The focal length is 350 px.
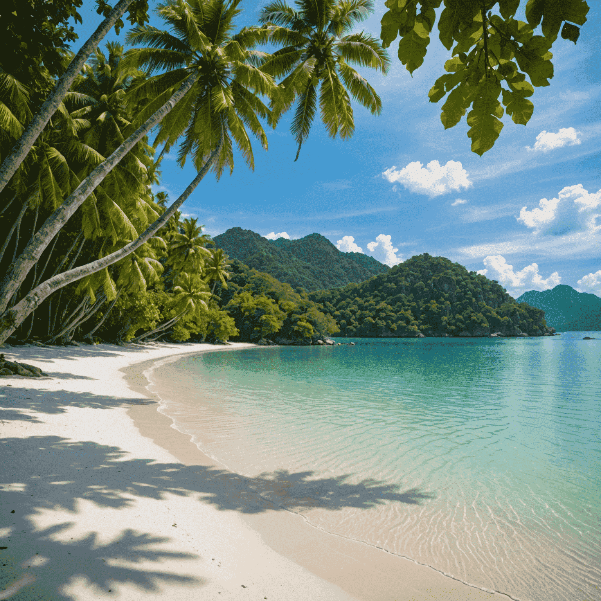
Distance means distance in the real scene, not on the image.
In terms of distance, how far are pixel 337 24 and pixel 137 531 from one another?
43.8ft

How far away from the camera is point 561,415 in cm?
1234

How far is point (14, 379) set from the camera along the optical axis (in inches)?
407

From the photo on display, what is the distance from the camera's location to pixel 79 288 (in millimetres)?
17422

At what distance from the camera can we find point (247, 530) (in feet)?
13.0

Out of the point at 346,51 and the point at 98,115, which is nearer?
the point at 346,51

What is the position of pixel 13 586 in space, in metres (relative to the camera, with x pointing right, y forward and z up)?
(-1.90, 2.31, -1.89)

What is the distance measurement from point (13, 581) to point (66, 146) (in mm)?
14555

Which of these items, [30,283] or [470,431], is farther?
[30,283]

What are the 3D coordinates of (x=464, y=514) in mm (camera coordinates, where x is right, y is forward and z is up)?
(2356, 5035, -3077)

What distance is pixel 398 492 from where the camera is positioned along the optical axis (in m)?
5.62

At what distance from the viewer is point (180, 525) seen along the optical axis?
3725mm

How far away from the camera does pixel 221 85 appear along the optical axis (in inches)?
388

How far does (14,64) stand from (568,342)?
9322 cm

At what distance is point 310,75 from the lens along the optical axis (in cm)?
1138

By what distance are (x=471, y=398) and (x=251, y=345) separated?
1898 inches

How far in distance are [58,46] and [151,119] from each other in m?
1.88

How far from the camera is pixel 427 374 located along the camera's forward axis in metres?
23.8

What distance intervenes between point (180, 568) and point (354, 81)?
1249 centimetres

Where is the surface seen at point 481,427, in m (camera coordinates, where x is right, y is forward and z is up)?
(5.32, 10.31, -3.74)

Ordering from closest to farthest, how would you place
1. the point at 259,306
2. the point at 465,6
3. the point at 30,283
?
1. the point at 465,6
2. the point at 30,283
3. the point at 259,306

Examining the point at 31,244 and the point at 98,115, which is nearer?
the point at 31,244

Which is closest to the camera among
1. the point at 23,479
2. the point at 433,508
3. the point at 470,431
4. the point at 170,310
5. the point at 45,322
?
the point at 23,479
